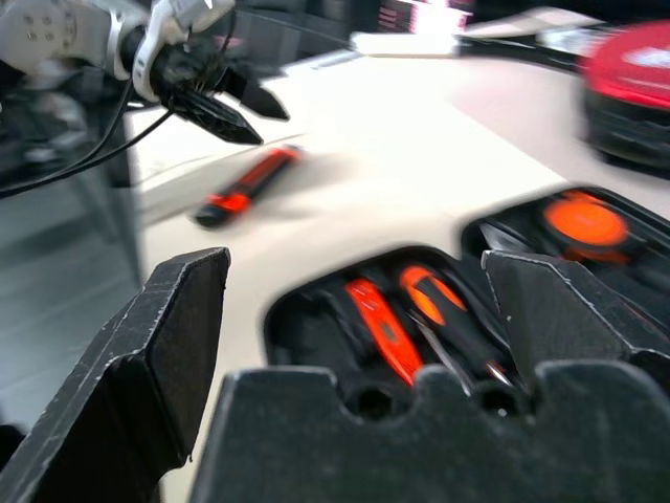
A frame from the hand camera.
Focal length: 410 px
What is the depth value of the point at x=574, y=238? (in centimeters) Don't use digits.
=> Twenty-eight centimetres
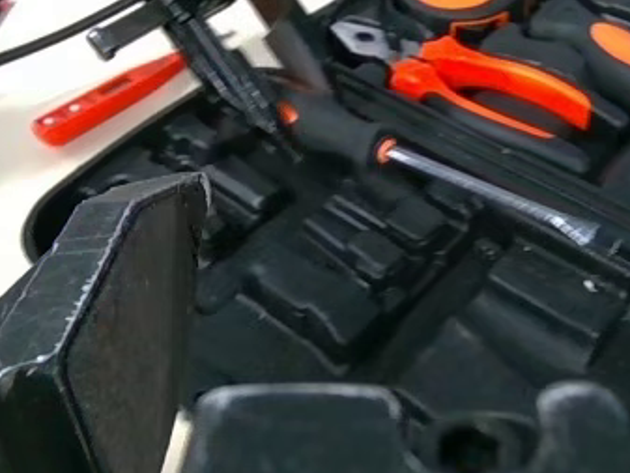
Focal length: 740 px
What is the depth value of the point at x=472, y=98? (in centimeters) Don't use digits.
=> Thirty-two centimetres
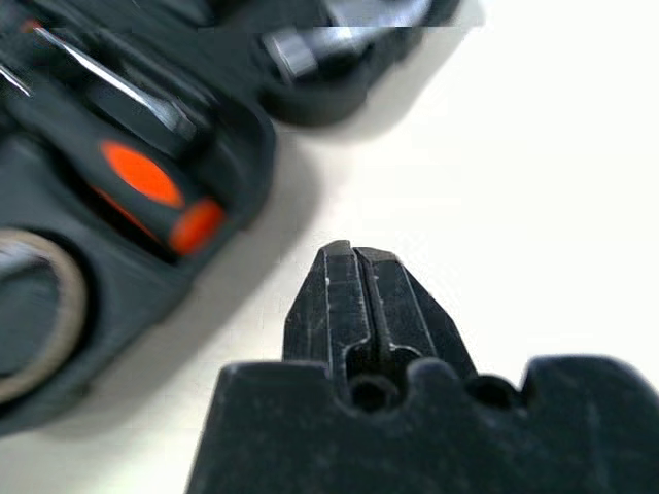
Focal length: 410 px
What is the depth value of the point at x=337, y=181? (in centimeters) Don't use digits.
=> Seventeen centimetres
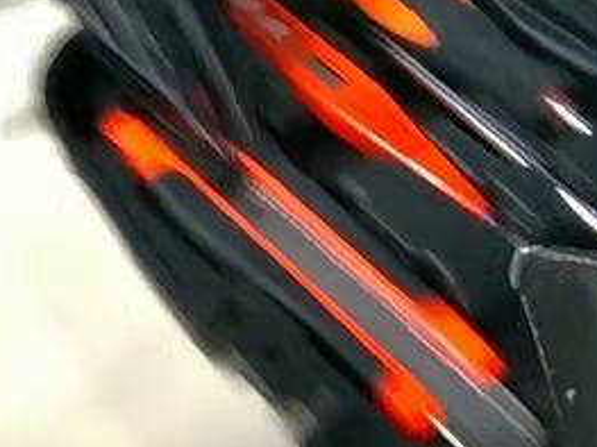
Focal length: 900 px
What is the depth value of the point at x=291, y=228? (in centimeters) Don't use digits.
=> Twenty-three centimetres
